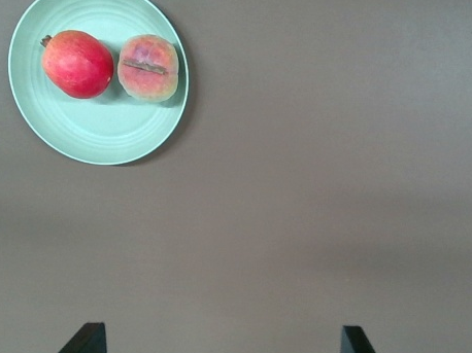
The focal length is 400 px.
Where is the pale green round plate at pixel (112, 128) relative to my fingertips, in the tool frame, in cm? Left by 17.7 cm, up by 9.8 cm, forward by 39.1 cm.
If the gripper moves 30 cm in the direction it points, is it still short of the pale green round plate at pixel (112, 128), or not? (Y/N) Y.
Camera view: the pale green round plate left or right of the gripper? Left.
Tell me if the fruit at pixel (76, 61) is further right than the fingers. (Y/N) N.
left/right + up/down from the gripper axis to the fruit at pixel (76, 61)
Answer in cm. Left by 18.9 cm, up by 17.1 cm.
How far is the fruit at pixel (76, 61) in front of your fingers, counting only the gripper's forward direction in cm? 31.4 cm.
